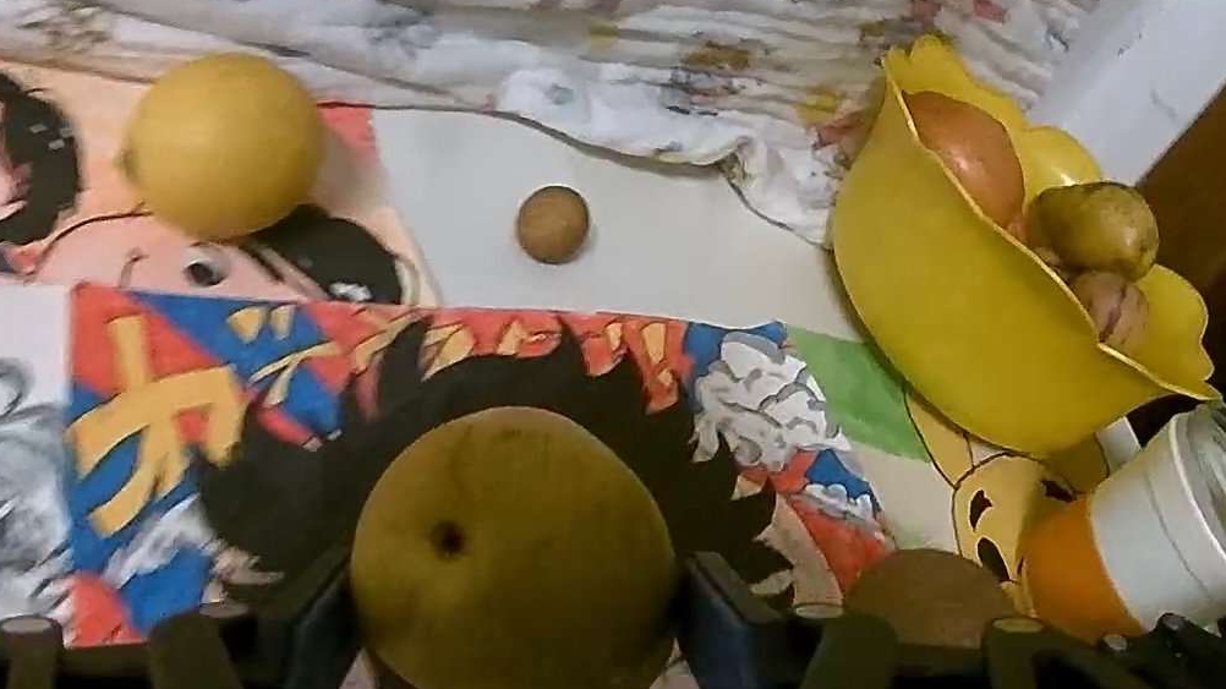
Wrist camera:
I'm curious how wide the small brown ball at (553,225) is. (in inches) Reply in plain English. To grasp the small brown ball at (553,225), the gripper must open about 1.1 in.
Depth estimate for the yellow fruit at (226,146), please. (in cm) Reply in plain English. From the viewpoint of this photo, the yellow fruit at (226,146) is 24.4 cm away.
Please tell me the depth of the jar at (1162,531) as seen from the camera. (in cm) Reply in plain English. The distance from the camera to the jar at (1162,531) is 27.1 cm.
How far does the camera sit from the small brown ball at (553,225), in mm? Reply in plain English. In camera coordinates, the small brown ball at (553,225) has a depth of 322 mm.
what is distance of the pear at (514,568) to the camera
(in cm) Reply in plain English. From the viewpoint of this photo, the pear at (514,568) is 12.1 cm away.
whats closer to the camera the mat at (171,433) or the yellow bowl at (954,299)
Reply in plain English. Out of the mat at (171,433) and the yellow bowl at (954,299), closest to the camera is the mat.
